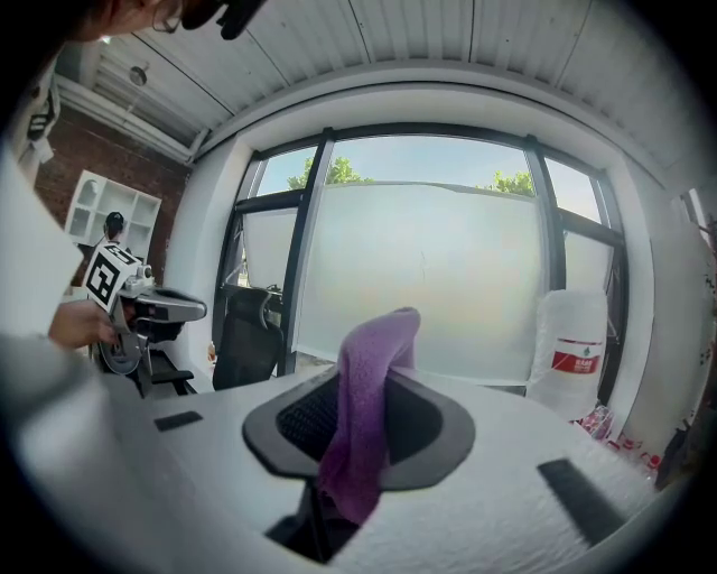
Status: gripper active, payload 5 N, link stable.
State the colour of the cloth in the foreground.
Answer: The cloth is purple.
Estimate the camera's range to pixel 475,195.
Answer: 94.8 cm
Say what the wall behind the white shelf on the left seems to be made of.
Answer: Reddish-brown brick
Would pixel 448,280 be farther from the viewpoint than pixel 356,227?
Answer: No
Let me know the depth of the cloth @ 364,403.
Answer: 8.1 cm
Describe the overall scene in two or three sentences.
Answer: A fisheye view shows a room with a large window whose lower panes look frosted, and a purple cloth draped over a grey and black frame in the foreground. On the left, a person's hand holds a device with black-and-white square markers, near a black chair and a white shelf against a brick wall. On the right stands something wrapped in clear plastic with a red and white label.
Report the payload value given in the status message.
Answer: 5 N
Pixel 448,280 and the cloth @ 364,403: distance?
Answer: 102.7 cm
